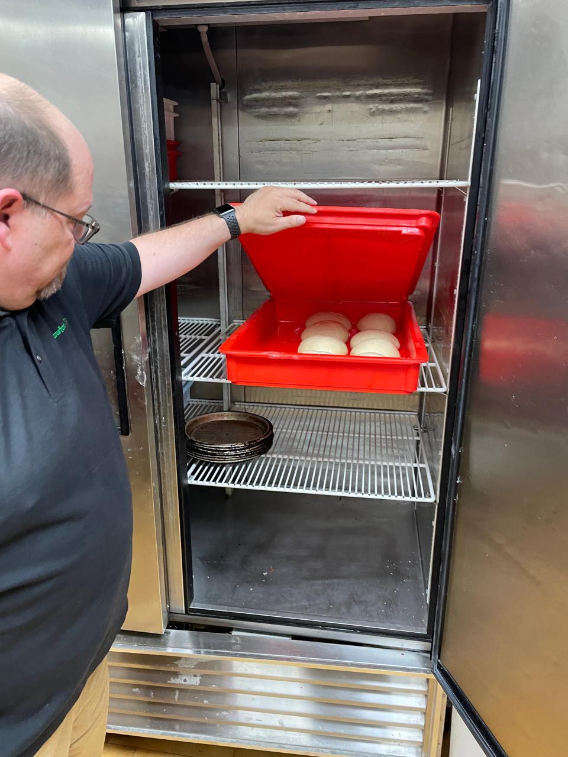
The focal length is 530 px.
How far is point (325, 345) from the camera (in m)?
1.359
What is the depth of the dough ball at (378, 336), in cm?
141.6
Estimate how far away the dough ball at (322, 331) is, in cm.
146.3
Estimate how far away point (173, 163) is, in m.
1.723
